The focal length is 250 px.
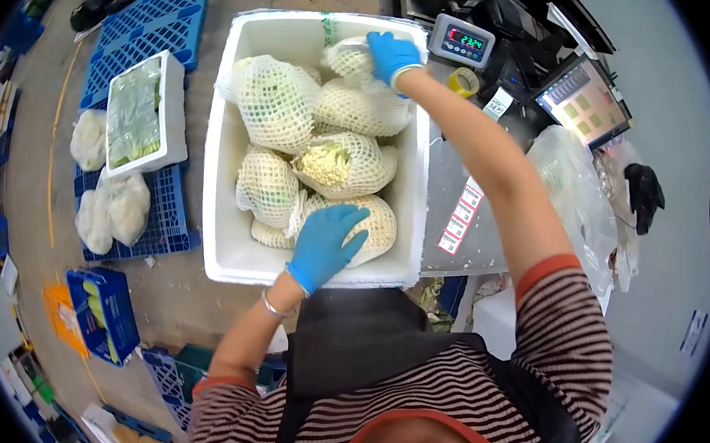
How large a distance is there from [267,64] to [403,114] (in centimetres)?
29.1

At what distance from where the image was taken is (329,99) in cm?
47.3

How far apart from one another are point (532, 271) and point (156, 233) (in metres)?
1.584

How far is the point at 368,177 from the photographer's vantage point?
491 millimetres

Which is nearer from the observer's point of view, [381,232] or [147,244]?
[381,232]

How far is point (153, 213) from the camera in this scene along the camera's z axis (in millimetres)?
1087

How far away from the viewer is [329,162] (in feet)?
1.565

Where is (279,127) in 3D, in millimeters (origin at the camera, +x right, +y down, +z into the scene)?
(-139, -172, 425)

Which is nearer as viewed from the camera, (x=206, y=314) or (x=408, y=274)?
(x=408, y=274)

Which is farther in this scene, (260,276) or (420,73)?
(260,276)

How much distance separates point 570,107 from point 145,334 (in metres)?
2.684

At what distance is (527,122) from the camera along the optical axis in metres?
0.742

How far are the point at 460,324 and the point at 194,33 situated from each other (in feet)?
7.682

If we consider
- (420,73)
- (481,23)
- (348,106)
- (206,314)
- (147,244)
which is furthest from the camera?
(206,314)

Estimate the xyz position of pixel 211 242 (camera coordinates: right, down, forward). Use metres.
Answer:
(-0.279, 0.044, 0.435)

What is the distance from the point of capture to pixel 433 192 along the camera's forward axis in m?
0.672

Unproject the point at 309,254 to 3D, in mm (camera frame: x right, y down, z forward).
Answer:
(-63, 46, 352)

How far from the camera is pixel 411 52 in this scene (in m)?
0.348

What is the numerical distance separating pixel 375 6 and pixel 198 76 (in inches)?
48.80

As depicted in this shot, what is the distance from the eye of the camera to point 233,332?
1.100ft

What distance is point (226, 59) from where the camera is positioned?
15.48 inches

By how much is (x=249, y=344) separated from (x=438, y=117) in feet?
1.436

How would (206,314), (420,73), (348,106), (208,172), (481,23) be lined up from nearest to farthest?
(420,73) < (208,172) < (348,106) < (481,23) < (206,314)
